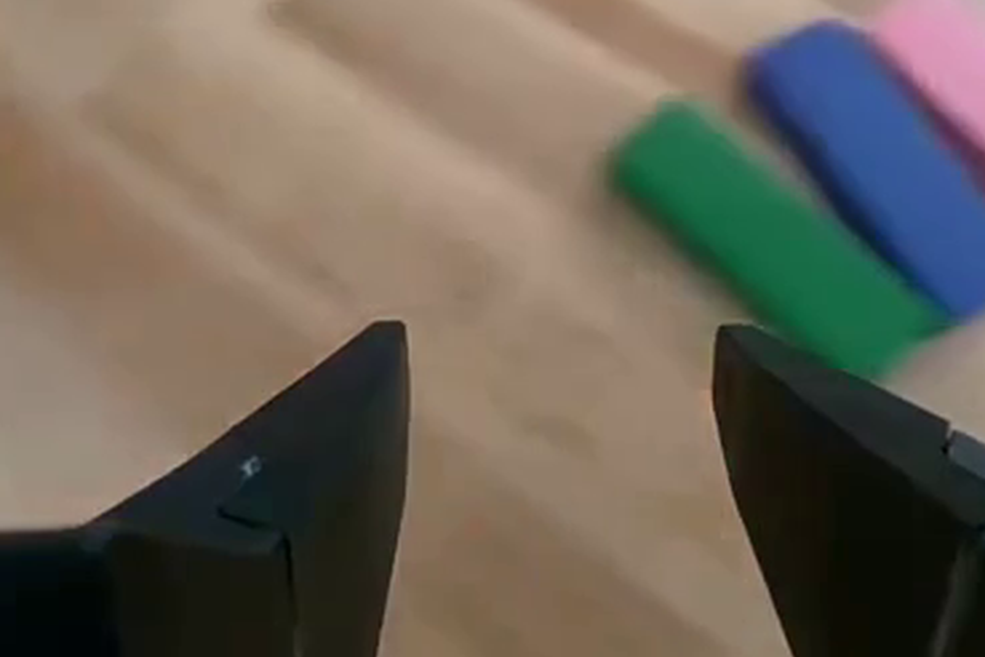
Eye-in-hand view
To keep a napkin apart from the blue block seen at (892, 177), which side of the photo, right or left, should it be placed on?
Answer: left
Of the two sideways gaps around the green block seen at (815, 287), is the gap to the left border the smaller one?
Answer: no
